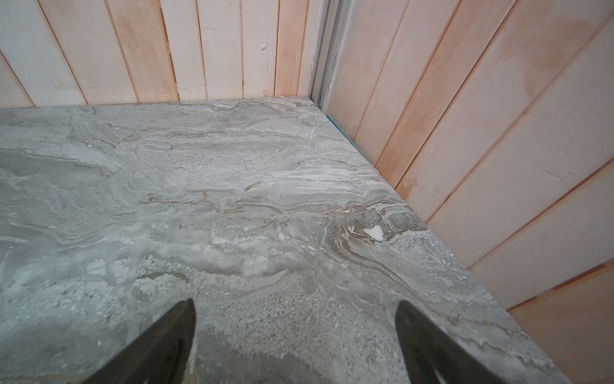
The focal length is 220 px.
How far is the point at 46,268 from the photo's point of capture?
0.168 m

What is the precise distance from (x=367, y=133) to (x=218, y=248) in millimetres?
299

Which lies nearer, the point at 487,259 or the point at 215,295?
the point at 215,295

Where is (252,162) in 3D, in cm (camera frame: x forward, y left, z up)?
(29.4, 5.8, 3.4)

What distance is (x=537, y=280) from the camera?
0.207 m

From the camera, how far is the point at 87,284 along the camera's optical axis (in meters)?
0.164

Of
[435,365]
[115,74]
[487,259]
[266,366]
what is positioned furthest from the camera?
[115,74]

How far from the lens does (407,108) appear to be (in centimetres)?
30.2

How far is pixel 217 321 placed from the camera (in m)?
0.160

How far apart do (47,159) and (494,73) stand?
490 millimetres

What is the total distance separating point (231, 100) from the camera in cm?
41.0

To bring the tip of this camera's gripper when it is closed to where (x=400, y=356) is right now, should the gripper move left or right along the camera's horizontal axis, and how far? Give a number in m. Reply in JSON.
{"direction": "right", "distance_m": 0.079}

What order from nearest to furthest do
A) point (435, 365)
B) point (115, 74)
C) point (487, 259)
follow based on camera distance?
point (435, 365) < point (487, 259) < point (115, 74)

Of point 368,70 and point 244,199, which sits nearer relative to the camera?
point 244,199

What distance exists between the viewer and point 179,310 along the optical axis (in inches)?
3.57

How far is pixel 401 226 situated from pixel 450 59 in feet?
0.617

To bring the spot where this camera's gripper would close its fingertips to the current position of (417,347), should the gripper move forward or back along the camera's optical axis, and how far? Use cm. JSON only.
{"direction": "back", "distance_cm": 1.9}

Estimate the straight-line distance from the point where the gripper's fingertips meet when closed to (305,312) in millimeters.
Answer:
88

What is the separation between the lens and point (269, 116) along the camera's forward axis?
39.1 cm

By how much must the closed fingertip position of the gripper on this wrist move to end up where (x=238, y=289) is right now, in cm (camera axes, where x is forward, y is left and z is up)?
(8.2, 4.7, -2.6)

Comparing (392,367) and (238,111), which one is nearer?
(392,367)

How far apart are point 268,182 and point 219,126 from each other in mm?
142

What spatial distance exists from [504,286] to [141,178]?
41.8cm

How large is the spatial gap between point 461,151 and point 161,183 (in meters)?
0.349

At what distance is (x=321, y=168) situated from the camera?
30.7 centimetres

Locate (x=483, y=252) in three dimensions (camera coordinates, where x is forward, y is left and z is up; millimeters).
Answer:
(245, -216, -67)

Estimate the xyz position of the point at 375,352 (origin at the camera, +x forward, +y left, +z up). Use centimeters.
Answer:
(16.0, -6.0, -11.3)
